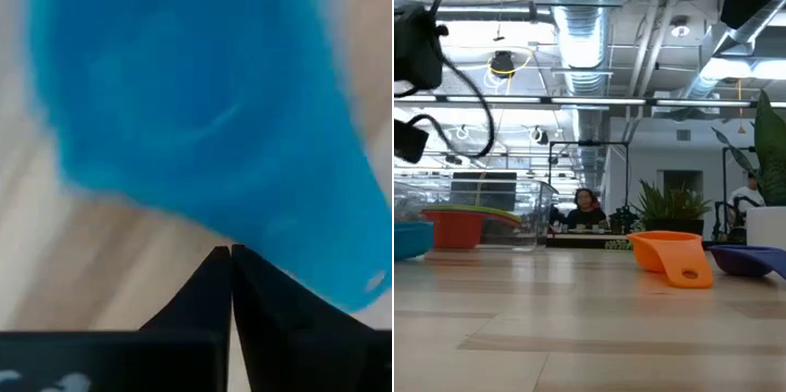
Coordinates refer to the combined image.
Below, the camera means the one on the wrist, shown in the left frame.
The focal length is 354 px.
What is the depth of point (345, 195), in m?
0.121
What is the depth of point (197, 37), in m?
0.111
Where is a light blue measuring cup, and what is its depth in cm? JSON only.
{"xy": [193, 120], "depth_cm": 11.7}
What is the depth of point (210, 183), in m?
0.122
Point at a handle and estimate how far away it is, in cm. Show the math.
Position in the image: (281, 235)
Endpoints: (59, 156), (367, 156)
Size in pixels = 367 - 59 = 308 px
True size: about 10.4 cm
Depth = focal length * true size / size in pixels = 354 * 10.4 / 308 = 12.0 cm
